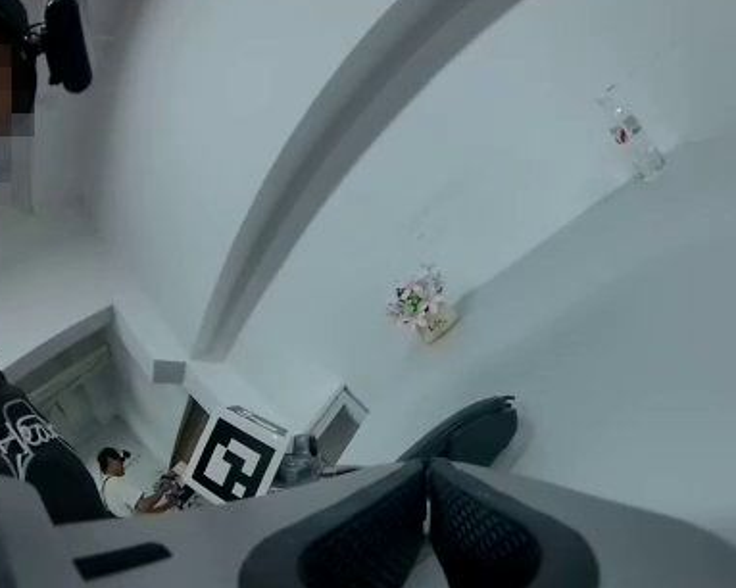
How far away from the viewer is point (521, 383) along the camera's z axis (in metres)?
0.315

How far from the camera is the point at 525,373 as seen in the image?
324 mm

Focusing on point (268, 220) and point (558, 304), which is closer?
point (558, 304)

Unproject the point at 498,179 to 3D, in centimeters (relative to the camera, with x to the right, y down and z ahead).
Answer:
(35.9, -33.3, 74.4)

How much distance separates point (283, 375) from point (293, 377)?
0.071 m

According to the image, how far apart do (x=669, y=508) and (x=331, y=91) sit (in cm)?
101.9

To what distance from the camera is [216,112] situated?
3.096ft

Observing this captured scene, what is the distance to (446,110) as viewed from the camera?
0.744 metres

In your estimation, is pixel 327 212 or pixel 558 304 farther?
pixel 327 212

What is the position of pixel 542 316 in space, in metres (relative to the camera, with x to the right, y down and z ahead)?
(0.276, 0.033, 0.407)

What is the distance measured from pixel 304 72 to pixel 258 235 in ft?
2.177

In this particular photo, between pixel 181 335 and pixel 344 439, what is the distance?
1170mm

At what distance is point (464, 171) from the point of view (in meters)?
0.784

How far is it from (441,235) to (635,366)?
748mm

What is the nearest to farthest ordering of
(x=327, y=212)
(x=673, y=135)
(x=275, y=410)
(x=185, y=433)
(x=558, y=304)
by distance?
1. (x=558, y=304)
2. (x=673, y=135)
3. (x=327, y=212)
4. (x=275, y=410)
5. (x=185, y=433)

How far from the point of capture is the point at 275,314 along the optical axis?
1418 mm

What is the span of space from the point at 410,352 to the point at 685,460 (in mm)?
777

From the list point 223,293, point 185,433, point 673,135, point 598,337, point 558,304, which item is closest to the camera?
point 598,337

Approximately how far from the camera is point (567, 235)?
2.005 feet

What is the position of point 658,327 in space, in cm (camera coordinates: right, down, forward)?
(27.1, 2.9, 19.0)

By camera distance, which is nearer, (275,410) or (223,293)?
(223,293)

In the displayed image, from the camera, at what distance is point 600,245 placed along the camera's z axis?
42.6cm

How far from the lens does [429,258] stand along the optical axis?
36.83 inches
